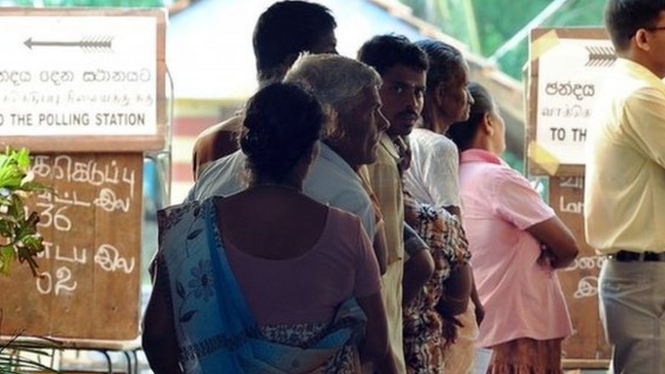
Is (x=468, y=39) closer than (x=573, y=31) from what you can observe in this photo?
No

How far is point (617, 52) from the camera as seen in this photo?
428 inches

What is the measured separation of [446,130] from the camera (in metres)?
10.8

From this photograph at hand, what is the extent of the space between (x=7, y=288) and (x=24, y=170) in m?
3.13

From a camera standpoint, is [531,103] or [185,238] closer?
[185,238]

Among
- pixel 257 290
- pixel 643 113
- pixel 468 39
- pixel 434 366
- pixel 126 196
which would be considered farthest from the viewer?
pixel 468 39

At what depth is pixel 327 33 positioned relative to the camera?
8.89 metres

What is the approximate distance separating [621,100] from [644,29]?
0.84ft

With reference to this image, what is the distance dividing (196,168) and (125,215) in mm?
3936

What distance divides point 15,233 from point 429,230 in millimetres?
1411

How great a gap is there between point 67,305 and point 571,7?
969 inches

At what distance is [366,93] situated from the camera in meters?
7.89

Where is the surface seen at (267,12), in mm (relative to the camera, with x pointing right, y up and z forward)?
(-174, 471, 9004)

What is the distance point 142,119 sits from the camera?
43.5 feet

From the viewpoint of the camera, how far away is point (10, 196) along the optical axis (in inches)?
389

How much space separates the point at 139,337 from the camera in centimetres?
1333

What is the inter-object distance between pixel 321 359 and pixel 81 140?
20.6ft

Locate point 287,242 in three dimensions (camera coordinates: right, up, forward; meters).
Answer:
(-0.10, -0.12, 7.20)

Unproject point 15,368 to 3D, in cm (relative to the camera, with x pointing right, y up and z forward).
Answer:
(-85, -49, 897)

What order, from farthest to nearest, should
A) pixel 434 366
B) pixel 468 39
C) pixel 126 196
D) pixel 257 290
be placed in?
pixel 468 39 → pixel 126 196 → pixel 434 366 → pixel 257 290

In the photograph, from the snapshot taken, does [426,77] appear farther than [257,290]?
Yes

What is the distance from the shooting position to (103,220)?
13321 mm

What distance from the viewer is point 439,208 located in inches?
365
